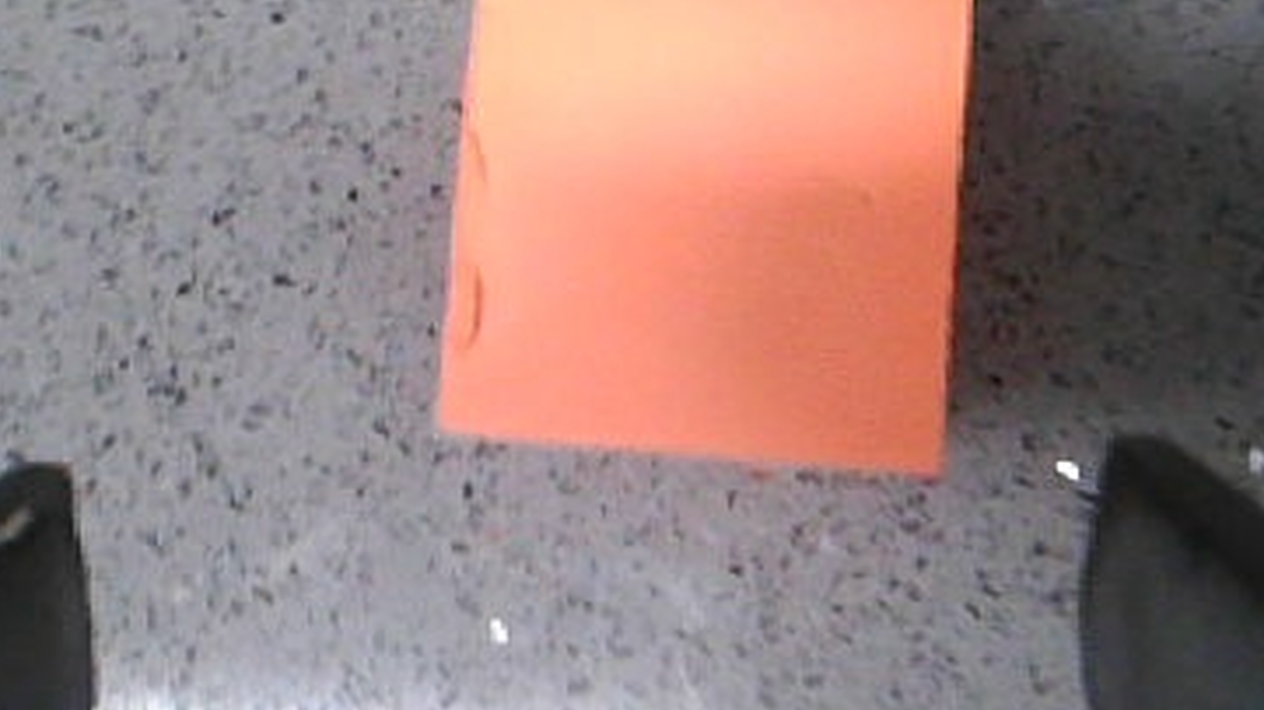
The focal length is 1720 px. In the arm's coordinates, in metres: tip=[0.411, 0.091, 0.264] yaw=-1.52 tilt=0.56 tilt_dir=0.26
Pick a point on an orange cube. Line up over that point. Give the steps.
Orange cube: pixel (709, 180)
Spot straight below the gripper: (754, 501)
Gap right in the picture ≈ -0.001 m
Gap up in the picture ≈ 0.041 m
Picture right, in the arm's axes = (cos(yaw), sin(yaw)) = (cos(-1.52), sin(-1.52)) = (0.051, -0.999)
Picture up, in the arm's axes = (-sin(yaw), cos(yaw)) = (0.999, 0.051)
Move = gap right * picture right + gap up * picture up = -0.001 * (0.051, -0.999) + 0.041 * (0.999, 0.051) = (0.041, 0.003) m
Goal = tip + move = (0.411, 0.091) + (0.041, 0.003) = (0.452, 0.094) m
Distance to move = sqrt(0.041^2 + 0.003^2) = 0.041 m
Lined up before the move (within 0.02 m)? 0.041 >= 0.02, so no
